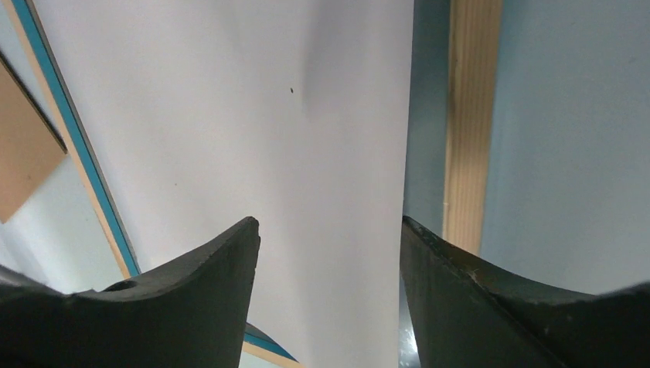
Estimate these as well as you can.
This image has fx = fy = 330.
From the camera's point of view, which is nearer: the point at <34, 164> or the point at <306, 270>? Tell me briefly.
the point at <306, 270>
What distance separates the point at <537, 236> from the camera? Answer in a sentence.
The point at <537, 236> sits about 0.157 meters away.
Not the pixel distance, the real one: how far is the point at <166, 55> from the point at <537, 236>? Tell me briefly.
Best guess: 0.241 meters.
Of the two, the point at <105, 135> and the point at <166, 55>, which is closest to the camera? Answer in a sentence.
The point at <166, 55> is closest.
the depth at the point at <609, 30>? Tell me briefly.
Around 0.118 meters.
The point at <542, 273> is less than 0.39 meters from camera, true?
yes
